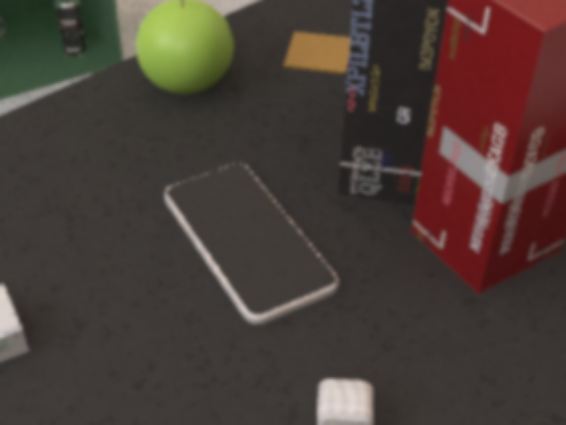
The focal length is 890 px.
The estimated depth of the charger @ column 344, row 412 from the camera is 50 centimeters.
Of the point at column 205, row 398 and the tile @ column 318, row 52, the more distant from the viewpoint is the tile @ column 318, row 52.
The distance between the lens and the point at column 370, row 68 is 59 centimeters.
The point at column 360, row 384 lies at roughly 52 centimeters from the camera.
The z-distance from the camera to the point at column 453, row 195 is 58 centimeters.
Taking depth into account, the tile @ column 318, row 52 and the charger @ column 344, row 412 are 39 centimeters apart.
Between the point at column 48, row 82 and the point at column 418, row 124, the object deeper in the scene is the point at column 48, row 82.
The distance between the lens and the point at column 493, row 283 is 60 centimeters.
